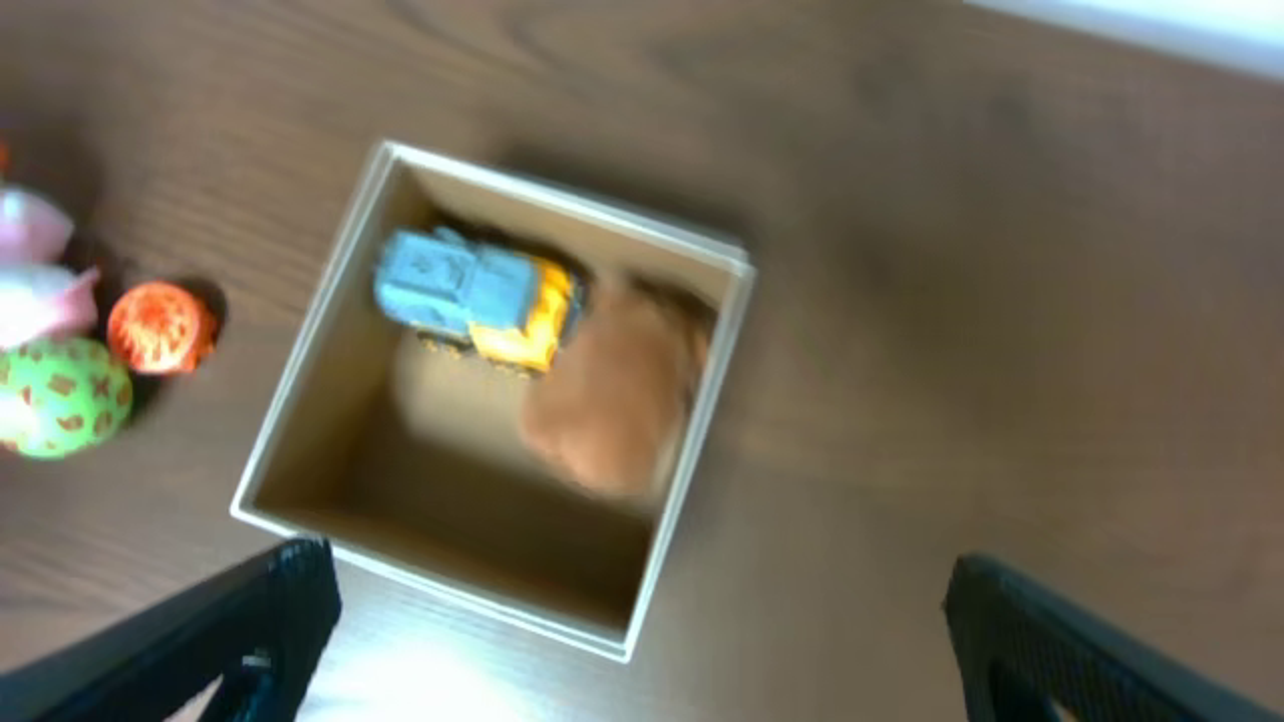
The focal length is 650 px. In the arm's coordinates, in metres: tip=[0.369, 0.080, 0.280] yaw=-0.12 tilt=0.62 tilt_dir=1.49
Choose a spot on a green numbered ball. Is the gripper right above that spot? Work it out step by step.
Green numbered ball: at (65, 382)
Going straight down, the gripper lands at: (653, 514)
Offset right in the picture: about -0.312 m
Offset up in the picture: about 0.067 m
Picture right, in the arm's axes = (cos(yaw), sin(yaw)) = (cos(-0.12), sin(-0.12)) = (0.993, -0.120)
Picture up, in the arm's axes = (-sin(yaw), cos(yaw)) = (0.120, 0.993)
Move = offset right * picture right + offset up * picture up = -0.312 * (0.993, -0.120) + 0.067 * (0.120, 0.993) = (-0.302, 0.104) m
Goal = tip + move = (0.369, 0.080) + (-0.302, 0.104) = (0.067, 0.184) m
Distance to move = sqrt((-0.302)^2 + 0.104^2) = 0.319 m
Lined up (within 0.02 m)? 0.319 >= 0.02, so no
